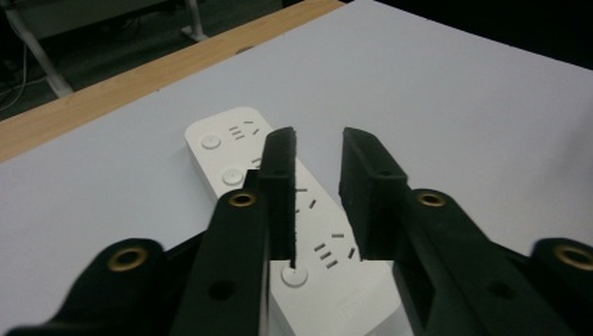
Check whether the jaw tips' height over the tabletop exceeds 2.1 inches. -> yes
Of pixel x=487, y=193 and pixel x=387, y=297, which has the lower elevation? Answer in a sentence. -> Of pixel x=487, y=193 and pixel x=387, y=297, pixel x=487, y=193 is lower.
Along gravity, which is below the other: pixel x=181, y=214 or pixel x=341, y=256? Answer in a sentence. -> Of pixel x=181, y=214 and pixel x=341, y=256, pixel x=181, y=214 is lower.
